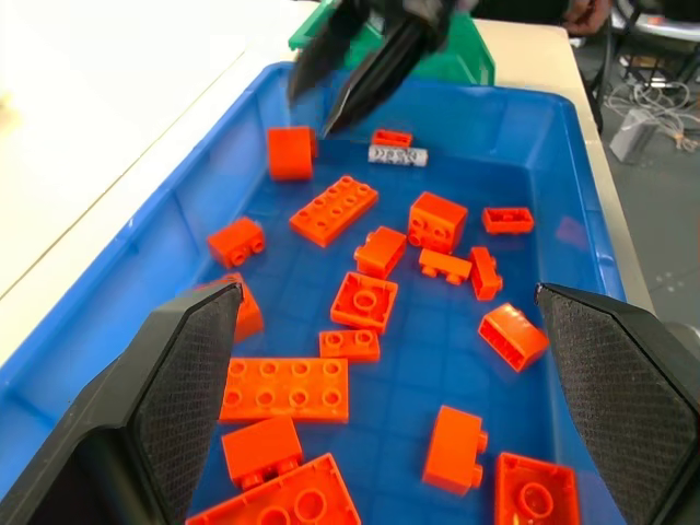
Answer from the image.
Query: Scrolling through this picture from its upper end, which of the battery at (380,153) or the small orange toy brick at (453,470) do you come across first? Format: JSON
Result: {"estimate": "the battery"}
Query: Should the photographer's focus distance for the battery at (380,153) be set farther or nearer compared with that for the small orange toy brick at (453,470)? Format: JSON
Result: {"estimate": "farther"}
